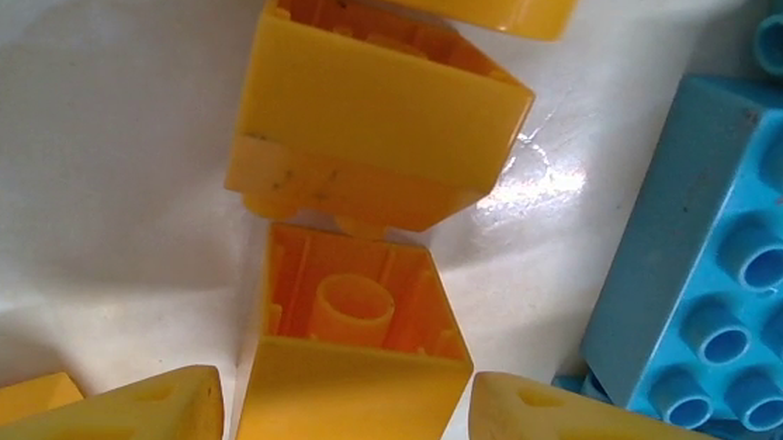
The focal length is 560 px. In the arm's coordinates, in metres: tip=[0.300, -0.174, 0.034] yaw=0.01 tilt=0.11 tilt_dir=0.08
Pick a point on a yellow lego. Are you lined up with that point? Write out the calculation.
Yellow lego: pixel (360, 371)
Going straight down, the gripper lands at: (348, 396)
Offset right in the picture ≈ 0.001 m
Offset up in the picture ≈ 0.015 m
Picture right, in the arm's axes = (cos(yaw), sin(yaw)) = (cos(0.01), sin(0.01)) = (1.000, 0.010)
Picture up, in the arm's axes = (-sin(yaw), cos(yaw)) = (-0.010, 1.000)
Move = offset right × picture right + offset up × picture up = 0.001 × (1.000, 0.010) + 0.015 × (-0.010, 1.000) = (0.001, 0.015) m
Goal = tip + move = (0.300, -0.174) + (0.001, 0.015) = (0.301, -0.159) m
Length of the move = √(0.001² + 0.015²) = 0.015 m
Lined up (within 0.02 m)? 0.015 < 0.02, so yes
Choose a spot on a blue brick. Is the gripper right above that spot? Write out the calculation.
Blue brick: pixel (695, 336)
Going straight down, the gripper lands at: (348, 396)
Offset right in the picture ≈ 0.061 m
Offset up in the picture ≈ 0.008 m
Picture right, in the arm's axes = (cos(yaw), sin(yaw)) = (cos(0.01), sin(0.01)) = (1.000, 0.010)
Picture up, in the arm's axes = (-sin(yaw), cos(yaw)) = (-0.010, 1.000)
Move = offset right × picture right + offset up × picture up = 0.061 × (1.000, 0.010) + 0.008 × (-0.010, 1.000) = (0.061, 0.009) m
Goal = tip + move = (0.300, -0.174) + (0.061, 0.009) = (0.361, -0.165) m
Length of the move = √(0.061² + 0.009²) = 0.062 m
Lined up (within 0.02 m)? 0.062 ≥ 0.02, so no
